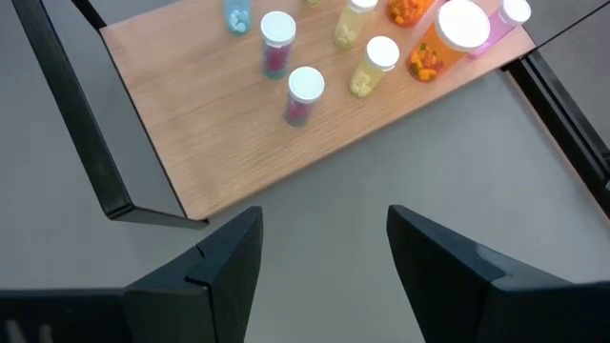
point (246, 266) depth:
0.08 m.
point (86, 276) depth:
0.27 m.
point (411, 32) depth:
0.32 m.
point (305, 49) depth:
0.30 m.
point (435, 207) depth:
0.33 m.
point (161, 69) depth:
0.27 m.
